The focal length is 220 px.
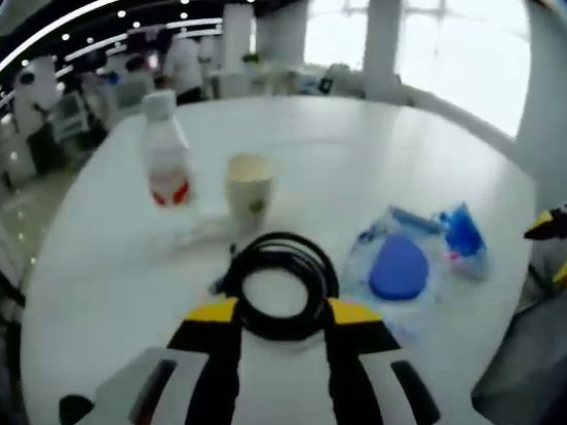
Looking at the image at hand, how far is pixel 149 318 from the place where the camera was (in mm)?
169

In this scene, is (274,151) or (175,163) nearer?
(175,163)

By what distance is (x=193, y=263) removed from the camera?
23.0 cm

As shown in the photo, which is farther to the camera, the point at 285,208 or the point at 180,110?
the point at 180,110

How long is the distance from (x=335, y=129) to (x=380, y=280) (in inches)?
20.85

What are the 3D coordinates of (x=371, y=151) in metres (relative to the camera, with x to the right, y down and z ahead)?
(0.228, -0.158, 0.519)

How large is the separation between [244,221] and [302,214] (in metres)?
0.087

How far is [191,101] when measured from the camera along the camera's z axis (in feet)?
6.900

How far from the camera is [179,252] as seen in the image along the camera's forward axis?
24.0 cm

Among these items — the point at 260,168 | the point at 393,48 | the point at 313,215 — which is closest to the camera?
the point at 260,168

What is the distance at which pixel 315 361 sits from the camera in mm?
158

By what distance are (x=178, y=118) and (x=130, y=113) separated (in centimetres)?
159.4

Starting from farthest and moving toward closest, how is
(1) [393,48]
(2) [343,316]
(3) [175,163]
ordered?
(1) [393,48]
(3) [175,163]
(2) [343,316]

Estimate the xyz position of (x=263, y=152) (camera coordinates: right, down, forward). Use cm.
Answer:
(-4.3, -12.9, 45.6)

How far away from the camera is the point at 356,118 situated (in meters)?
0.784

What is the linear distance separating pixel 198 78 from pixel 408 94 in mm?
2434

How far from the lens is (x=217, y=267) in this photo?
0.753 ft

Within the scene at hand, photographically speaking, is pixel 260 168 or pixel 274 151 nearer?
pixel 260 168

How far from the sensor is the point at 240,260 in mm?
218

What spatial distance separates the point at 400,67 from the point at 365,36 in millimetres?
730

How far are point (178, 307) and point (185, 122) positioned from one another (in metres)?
0.626

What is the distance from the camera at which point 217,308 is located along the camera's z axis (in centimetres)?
9.7

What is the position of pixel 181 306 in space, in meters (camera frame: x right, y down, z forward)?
(-0.102, 0.094, 0.187)
